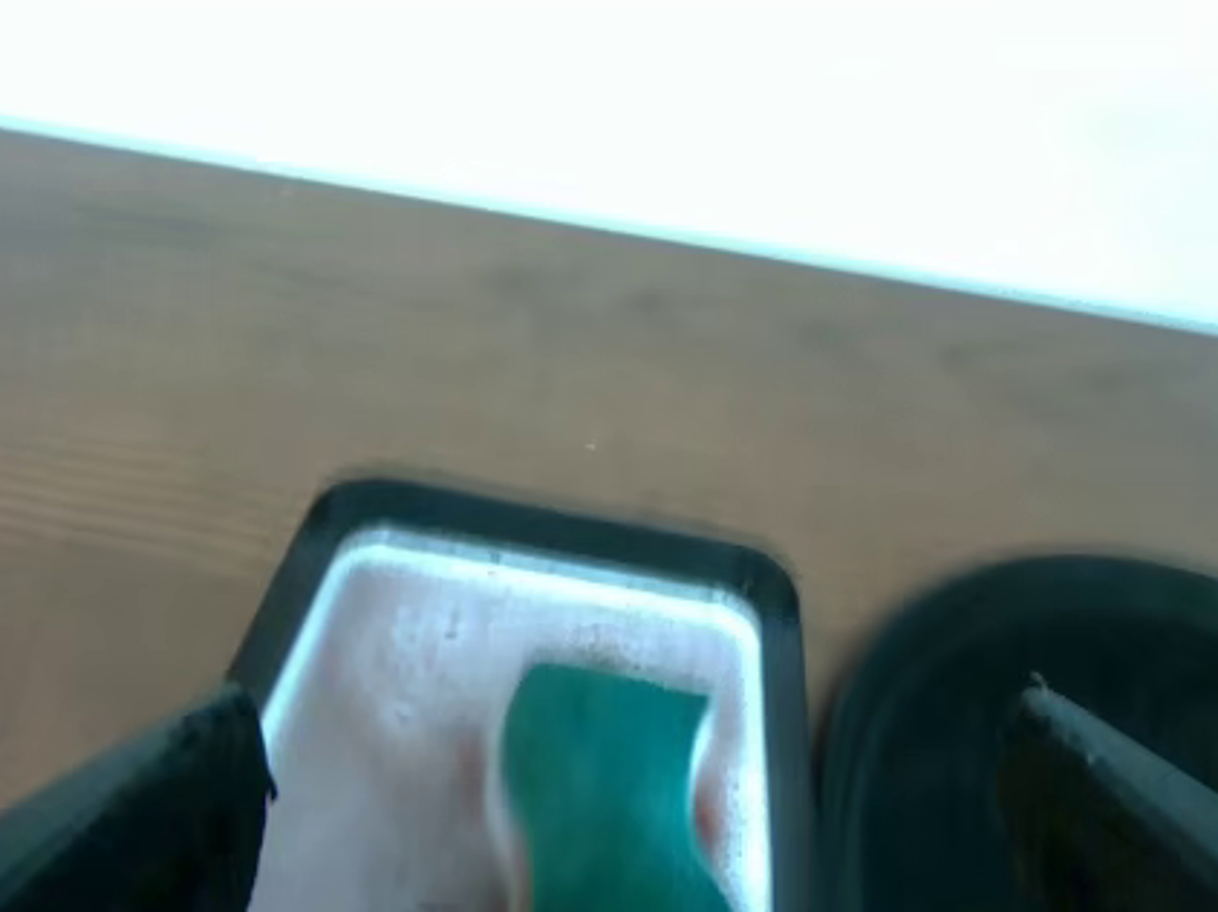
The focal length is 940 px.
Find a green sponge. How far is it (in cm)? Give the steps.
Location: (598, 746)
Endpoints: (511, 808), (689, 786)
Size in pixels = √((689 - 511)² + (808 - 786)²) = 179 px
Actual size ≈ 5.5 cm
Depth = focal length · actual size / size in pixels = 940 · 5.5 / 179 = 28.9 cm
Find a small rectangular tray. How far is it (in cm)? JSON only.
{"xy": [443, 587], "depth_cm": 36.2}
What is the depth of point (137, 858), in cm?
7.3
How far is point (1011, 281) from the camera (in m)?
0.676
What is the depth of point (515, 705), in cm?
30.5
